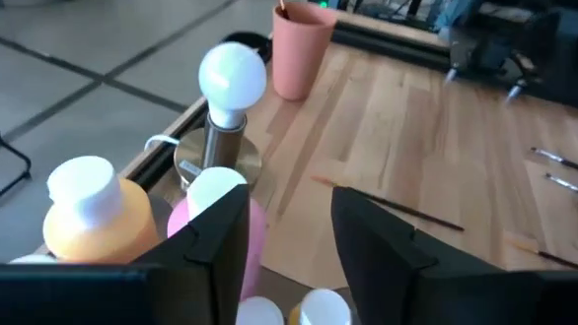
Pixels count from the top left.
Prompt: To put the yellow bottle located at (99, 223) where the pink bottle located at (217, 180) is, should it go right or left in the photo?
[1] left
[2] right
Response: 2

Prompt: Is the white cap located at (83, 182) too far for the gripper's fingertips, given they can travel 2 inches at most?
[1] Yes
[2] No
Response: 1

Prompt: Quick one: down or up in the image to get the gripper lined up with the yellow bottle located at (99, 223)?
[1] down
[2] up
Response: 1

